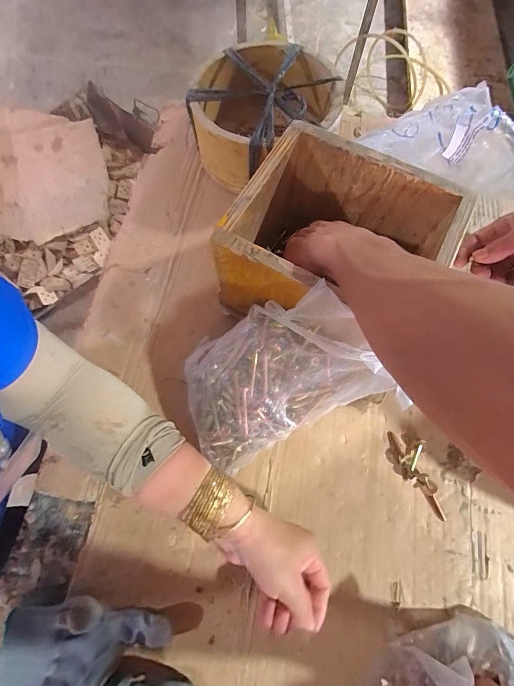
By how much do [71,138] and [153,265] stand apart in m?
1.211

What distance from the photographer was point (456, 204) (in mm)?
331

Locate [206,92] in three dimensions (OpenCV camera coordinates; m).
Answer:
(-0.074, -0.369, 0.440)

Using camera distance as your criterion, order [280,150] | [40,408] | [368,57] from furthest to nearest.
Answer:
[368,57] > [280,150] > [40,408]

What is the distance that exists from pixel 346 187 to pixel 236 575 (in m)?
0.454

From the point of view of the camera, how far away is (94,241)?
1.247 meters

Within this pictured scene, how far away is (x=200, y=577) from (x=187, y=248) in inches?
16.14

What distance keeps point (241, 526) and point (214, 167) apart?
18.67 inches

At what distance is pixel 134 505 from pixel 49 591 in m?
0.115

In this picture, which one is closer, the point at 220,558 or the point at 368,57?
the point at 220,558

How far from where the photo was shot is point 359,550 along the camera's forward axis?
40.8 centimetres

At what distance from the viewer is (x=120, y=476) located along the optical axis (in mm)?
310

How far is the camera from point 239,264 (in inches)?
12.87

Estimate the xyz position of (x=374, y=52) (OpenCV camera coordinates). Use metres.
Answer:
(0.671, -1.682, 1.731)

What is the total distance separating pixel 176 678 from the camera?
36.8 cm

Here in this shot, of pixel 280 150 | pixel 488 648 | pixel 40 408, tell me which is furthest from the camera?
pixel 488 648

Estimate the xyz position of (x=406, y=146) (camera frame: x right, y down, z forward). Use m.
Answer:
(0.197, -0.263, 0.414)

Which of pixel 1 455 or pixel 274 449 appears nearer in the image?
pixel 1 455

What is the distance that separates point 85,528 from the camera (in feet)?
1.332

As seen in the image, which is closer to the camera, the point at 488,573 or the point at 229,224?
the point at 229,224

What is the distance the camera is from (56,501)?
0.412m

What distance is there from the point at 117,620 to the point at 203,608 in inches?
3.48

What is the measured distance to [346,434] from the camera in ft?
1.429
